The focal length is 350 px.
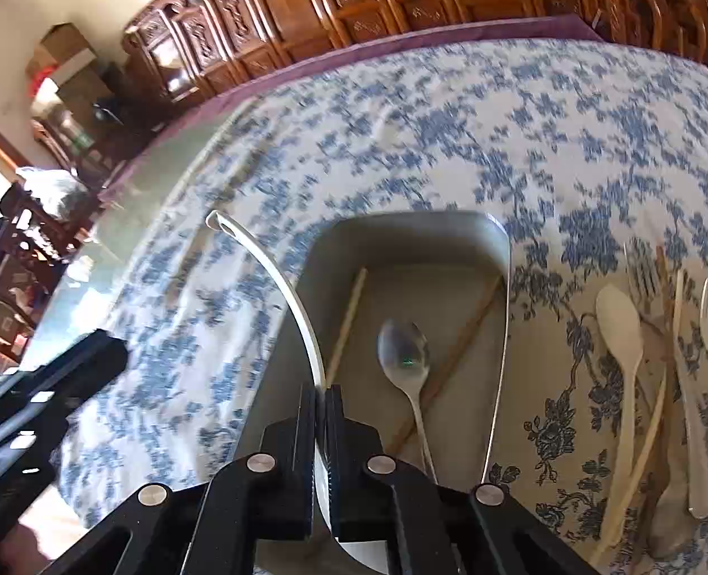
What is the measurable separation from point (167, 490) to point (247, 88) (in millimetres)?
1460

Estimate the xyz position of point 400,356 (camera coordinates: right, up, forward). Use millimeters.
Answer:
(27, -39, 192)

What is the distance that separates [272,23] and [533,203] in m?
1.345

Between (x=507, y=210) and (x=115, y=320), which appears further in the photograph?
(x=115, y=320)

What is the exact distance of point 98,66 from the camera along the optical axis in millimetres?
1261

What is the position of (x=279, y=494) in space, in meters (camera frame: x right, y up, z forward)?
(-0.016, -0.048, 0.068)

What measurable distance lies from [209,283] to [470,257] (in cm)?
25.1

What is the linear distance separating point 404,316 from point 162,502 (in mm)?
191

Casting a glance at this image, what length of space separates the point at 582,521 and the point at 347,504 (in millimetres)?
150

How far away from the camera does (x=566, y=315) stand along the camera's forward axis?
18.8cm

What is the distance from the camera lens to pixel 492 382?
184 millimetres

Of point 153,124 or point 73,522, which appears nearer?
point 73,522

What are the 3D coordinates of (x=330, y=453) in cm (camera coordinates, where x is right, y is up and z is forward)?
(-0.6, -4.3, 8.3)

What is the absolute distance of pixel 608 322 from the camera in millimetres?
173

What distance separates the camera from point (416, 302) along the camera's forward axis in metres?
0.232

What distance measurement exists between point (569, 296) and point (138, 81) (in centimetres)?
208.0

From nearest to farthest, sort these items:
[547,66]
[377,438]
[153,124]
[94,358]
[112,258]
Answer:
[377,438] < [94,358] < [547,66] < [112,258] < [153,124]

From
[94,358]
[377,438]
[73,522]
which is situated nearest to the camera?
[377,438]

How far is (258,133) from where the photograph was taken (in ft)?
1.709

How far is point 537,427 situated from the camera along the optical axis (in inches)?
6.29

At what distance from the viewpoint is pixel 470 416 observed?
178 mm

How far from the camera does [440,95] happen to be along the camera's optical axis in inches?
15.15

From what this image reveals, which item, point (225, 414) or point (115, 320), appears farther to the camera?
point (115, 320)
